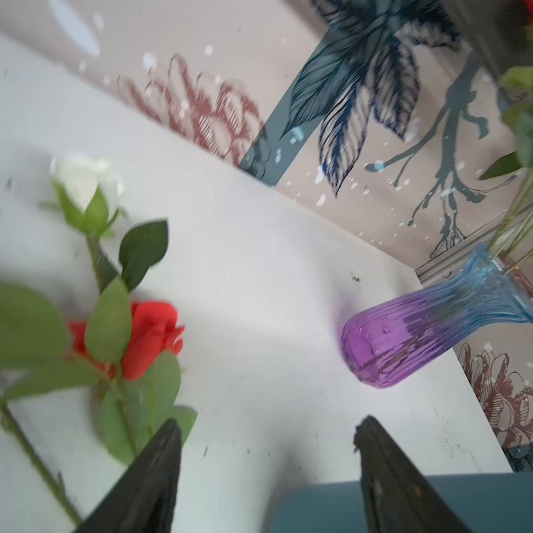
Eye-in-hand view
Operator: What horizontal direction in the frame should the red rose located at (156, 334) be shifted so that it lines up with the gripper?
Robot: right
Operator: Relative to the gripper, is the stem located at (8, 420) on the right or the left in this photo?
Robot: left
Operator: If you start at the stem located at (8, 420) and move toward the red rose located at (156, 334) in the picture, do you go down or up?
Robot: up
